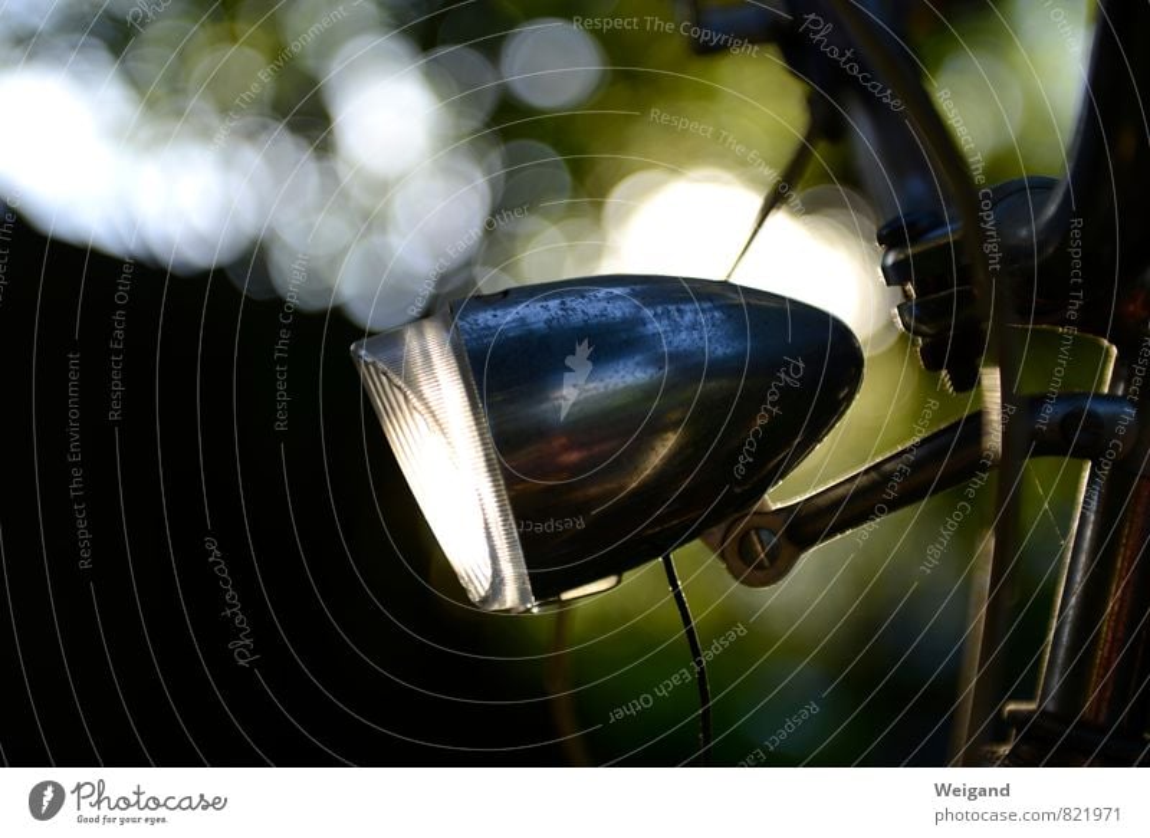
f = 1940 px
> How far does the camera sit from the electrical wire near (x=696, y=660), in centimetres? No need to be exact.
47 centimetres
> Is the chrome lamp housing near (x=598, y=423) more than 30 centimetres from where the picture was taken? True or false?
True
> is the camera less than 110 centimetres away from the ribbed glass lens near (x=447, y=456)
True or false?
True
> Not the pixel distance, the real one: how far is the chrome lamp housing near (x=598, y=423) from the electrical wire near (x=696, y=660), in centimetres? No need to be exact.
9 centimetres
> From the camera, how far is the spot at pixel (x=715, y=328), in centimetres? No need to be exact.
41 centimetres
